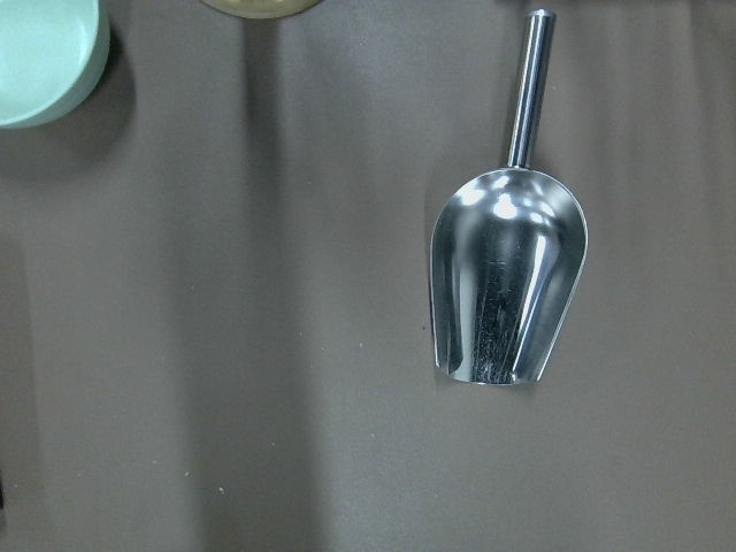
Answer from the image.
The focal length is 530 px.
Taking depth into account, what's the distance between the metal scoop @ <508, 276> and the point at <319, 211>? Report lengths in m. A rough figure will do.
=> Approximately 0.14 m
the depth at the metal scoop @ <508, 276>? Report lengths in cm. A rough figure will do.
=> Approximately 34 cm
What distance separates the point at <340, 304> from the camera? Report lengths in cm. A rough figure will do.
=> Approximately 37 cm
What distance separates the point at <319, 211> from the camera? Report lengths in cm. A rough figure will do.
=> Approximately 37 cm
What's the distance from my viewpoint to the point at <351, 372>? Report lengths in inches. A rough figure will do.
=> Approximately 15 in
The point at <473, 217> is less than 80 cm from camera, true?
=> Yes
